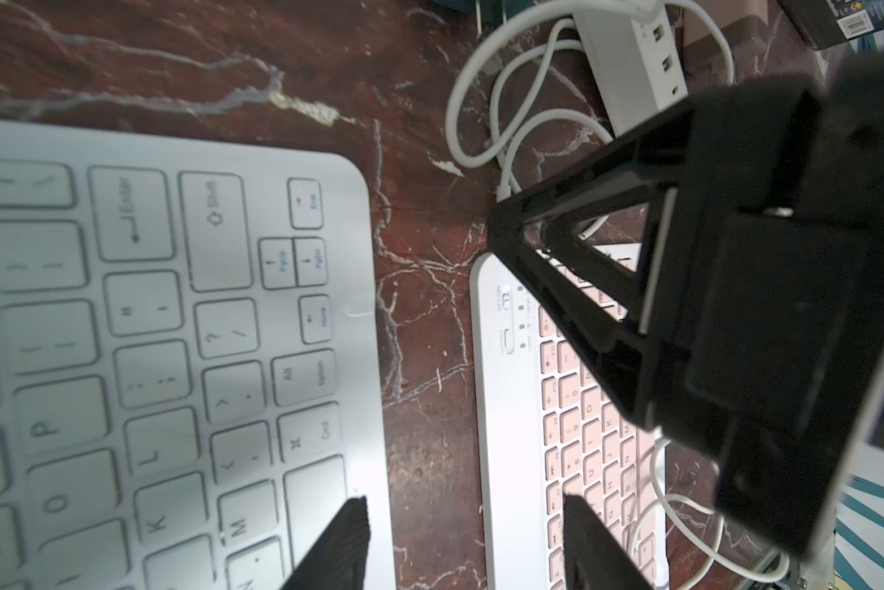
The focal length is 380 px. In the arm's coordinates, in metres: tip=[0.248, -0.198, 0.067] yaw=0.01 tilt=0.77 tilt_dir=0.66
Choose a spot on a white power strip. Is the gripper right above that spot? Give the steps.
White power strip: pixel (632, 53)
Going straight down, the gripper lands at: (378, 446)
Offset right in the picture: about 0.115 m
Offset up in the picture: about 0.153 m
Picture right, in the arm's axes = (cos(yaw), sin(yaw)) = (cos(0.01), sin(0.01)) = (1.000, 0.010)
Picture up, in the arm's axes = (-sin(yaw), cos(yaw)) = (-0.010, 1.000)
Move = offset right * picture right + offset up * picture up = 0.115 * (1.000, 0.010) + 0.153 * (-0.010, 1.000) = (0.113, 0.154) m
Goal = tip + move = (0.248, -0.198) + (0.113, 0.154) = (0.361, -0.044) m
Length of the move = sqrt(0.113^2 + 0.154^2) = 0.191 m
Lined up (within 0.02 m)? 0.191 >= 0.02, so no
